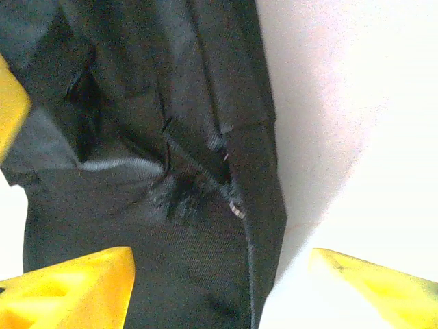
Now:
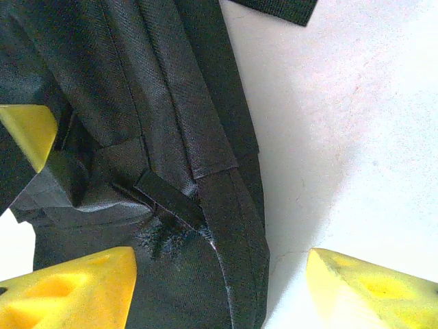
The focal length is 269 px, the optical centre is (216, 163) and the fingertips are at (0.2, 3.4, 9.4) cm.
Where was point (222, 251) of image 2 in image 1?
[248, 208]
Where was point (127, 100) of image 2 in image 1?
[145, 47]
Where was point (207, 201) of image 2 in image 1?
[235, 154]
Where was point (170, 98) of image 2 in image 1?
[199, 42]
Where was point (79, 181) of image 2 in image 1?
[86, 138]
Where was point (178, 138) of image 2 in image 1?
[205, 87]
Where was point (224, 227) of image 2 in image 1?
[251, 182]
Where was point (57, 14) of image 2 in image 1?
out of view
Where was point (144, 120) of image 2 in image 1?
[162, 72]
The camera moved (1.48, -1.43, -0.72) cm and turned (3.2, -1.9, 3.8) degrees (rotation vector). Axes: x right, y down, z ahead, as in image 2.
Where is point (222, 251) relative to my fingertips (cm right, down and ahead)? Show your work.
In image 1: (248, 208)
Lens distortion: small
Without the rotation = (248, 208) rotated by (-3.2, 1.9, -3.8) degrees = (261, 221)
Shift in x = 261 − 222 = 39 px
Pixels from centre = 261 − 216 = 45 px
Depth = (focal length × move right − pixels from centre × move ahead) / shift = (269 × 1.48 − 45 × (-0.72)) / 39 = (398.12 − (-32.4)) / 39 = 430.52 / 39 = 11.0 cm
Right of the camera = (x − centre x) × depth / focal length = (222 − 216) × 11.0 / 269 = 0.2 cm
Down from the camera = (y − centre y) × depth / focal length = (251 − 163) × 11.0 / 269 = 3.6 cm
From the fingertips = (right, down, depth) − fingertips = (0.2, 3.6, 11.0) − (0.2, 3.4, 9.4) = (0.0, 0.2, 1.6) cm
Between the fingers? maybe
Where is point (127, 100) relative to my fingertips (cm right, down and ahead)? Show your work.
In image 1: (145, 47)
Lens distortion: small
Without the rotation = (145, 47) rotated by (-3.2, 1.9, -3.8) degrees = (149, 70)
Shift in y = 70 − 100 = -30 px
Pixels from centre = 70 − 163 = -93 px
Depth = (focal length × move down − pixels from centre × move ahead) / shift = (269 × (-1.43) − (-93) × (-0.72)) / (-30) = (-384.67 − 66.96) / (-30) = -451.63 / (-30) = 15.1 cm
Right of the camera = (x − centre x) × depth / focal length = (127 − 216) × 15.1 / 269 = -5.0 cm
Down from the camera = (y − centre y) × depth / focal length = (100 − 163) × 15.1 / 269 = -3.5 cm
From the fingertips = (right, down, depth) − fingertips = (-5.0, -3.5, 15.1) − (0.2, 3.4, 9.4) = (-5.2, -6.9, 5.7) cm
Between the fingers? no
